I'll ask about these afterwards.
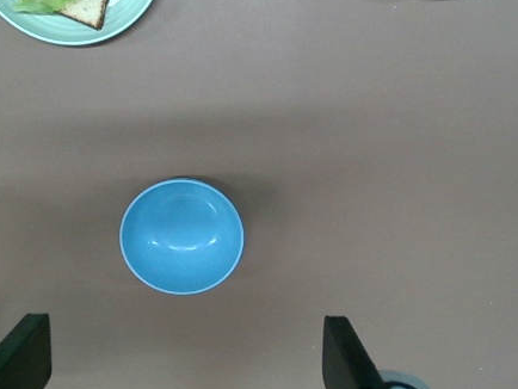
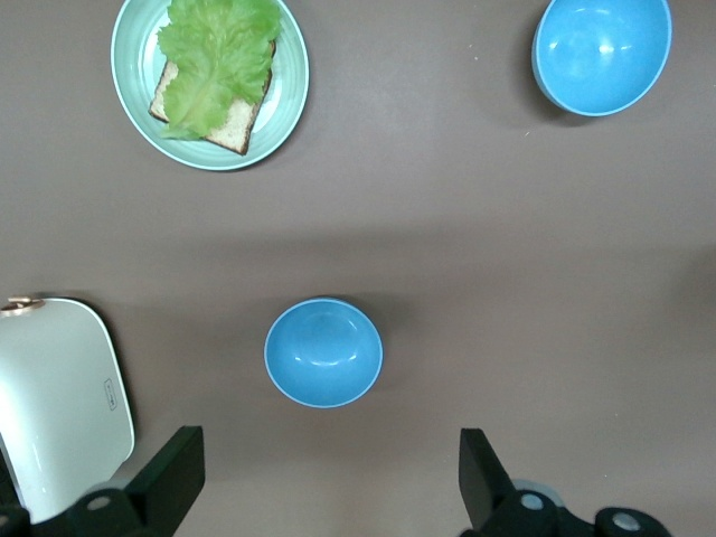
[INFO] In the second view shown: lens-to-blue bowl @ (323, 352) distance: 54.4 centimetres
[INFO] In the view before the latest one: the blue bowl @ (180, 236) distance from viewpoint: 55.2 centimetres
